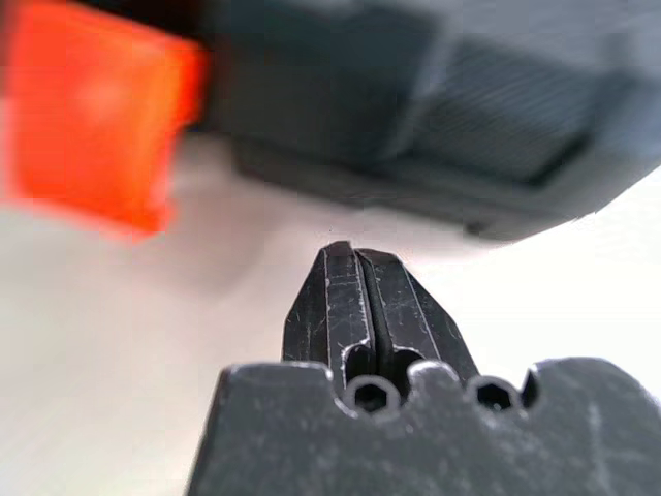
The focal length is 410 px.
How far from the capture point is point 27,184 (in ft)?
0.232

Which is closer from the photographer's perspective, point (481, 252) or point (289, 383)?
point (289, 383)

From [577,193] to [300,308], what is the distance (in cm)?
6.8

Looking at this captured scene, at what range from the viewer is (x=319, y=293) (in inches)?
2.84

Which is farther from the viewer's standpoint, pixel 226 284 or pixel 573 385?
pixel 226 284

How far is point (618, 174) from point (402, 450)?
77mm

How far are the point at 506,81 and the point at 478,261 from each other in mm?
60

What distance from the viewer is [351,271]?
7.8 cm

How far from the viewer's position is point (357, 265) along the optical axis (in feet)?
0.267

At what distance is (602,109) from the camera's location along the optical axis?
77 millimetres

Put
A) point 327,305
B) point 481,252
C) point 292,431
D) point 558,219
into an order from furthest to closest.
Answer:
1. point 481,252
2. point 558,219
3. point 327,305
4. point 292,431

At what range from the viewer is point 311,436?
4.4 cm

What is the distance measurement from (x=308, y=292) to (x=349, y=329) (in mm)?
13

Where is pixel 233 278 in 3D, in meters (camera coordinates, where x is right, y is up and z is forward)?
(-0.024, -0.009, 0.106)

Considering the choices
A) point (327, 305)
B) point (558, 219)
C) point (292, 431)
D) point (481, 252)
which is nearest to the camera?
point (292, 431)

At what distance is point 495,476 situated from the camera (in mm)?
41

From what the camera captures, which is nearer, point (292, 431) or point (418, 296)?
point (292, 431)

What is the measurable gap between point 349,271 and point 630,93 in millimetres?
61

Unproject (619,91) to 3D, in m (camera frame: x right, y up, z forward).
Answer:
(0.054, 0.028, 0.076)

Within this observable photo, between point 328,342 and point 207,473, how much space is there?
0.084 ft

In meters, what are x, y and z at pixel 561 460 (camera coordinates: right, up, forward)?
(0.024, -0.022, 0.042)

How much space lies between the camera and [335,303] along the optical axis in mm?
69

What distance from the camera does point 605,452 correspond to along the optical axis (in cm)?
4.2
